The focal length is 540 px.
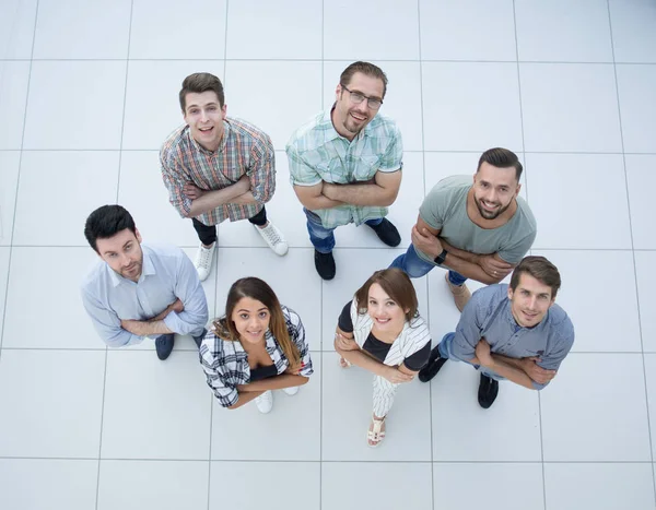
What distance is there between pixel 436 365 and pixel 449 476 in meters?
0.67

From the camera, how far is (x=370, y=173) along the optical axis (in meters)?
2.64

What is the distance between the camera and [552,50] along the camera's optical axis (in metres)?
4.00

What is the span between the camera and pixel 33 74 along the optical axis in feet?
12.8

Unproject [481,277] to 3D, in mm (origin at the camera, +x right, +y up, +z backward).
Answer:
(804, -120, -2834)

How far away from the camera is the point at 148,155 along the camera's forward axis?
3773 millimetres

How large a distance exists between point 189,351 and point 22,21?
2.78 m

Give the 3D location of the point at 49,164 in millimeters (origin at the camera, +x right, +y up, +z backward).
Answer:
(-1933, 630, -3760)

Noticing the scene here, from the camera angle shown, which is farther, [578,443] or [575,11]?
[575,11]

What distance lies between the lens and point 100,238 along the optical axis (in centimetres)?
229

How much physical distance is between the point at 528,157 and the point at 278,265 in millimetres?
1912

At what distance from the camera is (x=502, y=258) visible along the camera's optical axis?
2688 mm

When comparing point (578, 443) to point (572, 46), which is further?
point (572, 46)

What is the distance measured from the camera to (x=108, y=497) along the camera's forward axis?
126 inches

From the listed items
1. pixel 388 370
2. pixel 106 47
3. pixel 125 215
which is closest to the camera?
pixel 125 215

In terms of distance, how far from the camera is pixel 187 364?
341 cm

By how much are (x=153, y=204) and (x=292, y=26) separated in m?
1.66

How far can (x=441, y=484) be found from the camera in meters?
3.26

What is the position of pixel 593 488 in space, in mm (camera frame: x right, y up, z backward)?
(1596, -1408, -3258)

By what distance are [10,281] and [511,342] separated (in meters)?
3.11

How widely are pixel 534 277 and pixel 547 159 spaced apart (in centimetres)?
181

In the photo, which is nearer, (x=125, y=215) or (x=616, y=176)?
(x=125, y=215)

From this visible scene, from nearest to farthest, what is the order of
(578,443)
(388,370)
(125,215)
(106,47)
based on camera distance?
(125,215)
(388,370)
(578,443)
(106,47)
